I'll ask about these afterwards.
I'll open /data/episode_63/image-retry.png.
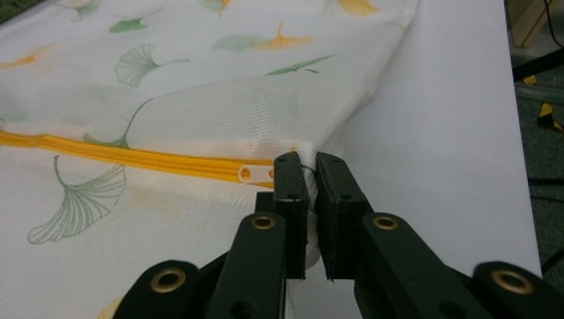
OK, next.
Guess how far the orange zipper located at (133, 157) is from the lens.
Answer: 0.170 m
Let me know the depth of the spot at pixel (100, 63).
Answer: 0.256 m
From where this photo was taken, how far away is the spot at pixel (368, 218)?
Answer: 0.071 m
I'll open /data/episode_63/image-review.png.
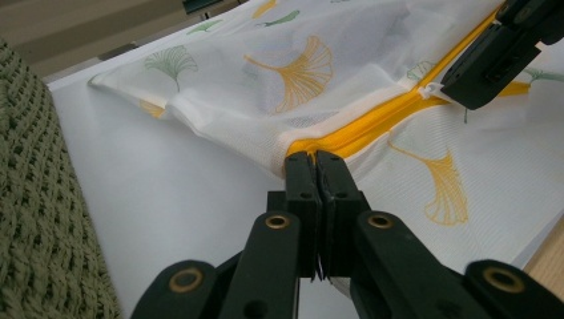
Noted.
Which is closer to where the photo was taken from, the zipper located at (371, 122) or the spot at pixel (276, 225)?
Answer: The spot at pixel (276, 225)
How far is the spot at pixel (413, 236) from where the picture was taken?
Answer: 0.065 m
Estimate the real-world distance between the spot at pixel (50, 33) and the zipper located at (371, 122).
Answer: 1.383 m
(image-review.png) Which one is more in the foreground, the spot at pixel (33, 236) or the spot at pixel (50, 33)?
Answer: The spot at pixel (33, 236)
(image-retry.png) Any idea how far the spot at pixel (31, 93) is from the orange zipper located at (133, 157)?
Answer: 0.144 m
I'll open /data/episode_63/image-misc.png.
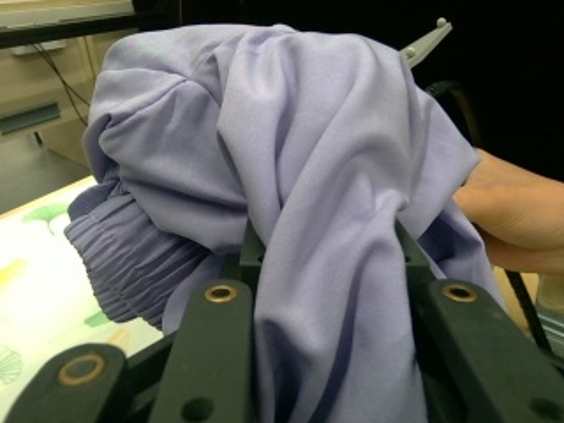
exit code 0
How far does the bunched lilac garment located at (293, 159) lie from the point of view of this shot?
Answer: 0.090 m
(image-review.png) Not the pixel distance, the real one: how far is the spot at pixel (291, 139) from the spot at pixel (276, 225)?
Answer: 0.066 m
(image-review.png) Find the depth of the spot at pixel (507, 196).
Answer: 0.170 m
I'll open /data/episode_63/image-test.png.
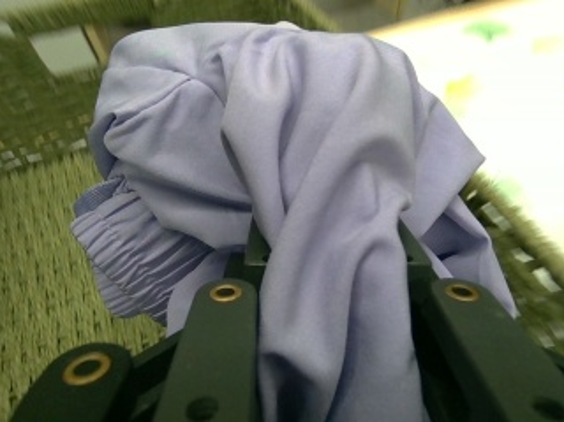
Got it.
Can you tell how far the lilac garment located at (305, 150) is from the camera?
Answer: 0.089 m
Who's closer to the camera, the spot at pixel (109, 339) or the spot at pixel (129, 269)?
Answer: The spot at pixel (129, 269)
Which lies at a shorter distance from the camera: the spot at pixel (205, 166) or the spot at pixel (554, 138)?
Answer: The spot at pixel (205, 166)
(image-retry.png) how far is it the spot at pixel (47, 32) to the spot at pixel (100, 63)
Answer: 0.108 m
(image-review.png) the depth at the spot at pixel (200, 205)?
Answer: 0.200 m
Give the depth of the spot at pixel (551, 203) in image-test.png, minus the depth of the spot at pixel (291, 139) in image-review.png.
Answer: 0.136 m
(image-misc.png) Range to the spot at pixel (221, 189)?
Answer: 0.103 m
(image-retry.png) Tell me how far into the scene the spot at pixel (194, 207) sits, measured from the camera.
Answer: 0.148 m
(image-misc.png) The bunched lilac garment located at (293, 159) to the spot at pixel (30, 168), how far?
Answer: 1.994 m
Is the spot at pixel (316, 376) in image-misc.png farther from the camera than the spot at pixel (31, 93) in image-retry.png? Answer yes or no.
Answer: No
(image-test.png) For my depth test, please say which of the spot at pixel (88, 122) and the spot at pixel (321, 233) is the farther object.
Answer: The spot at pixel (88, 122)
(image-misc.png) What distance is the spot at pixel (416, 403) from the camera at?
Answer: 0.067 m
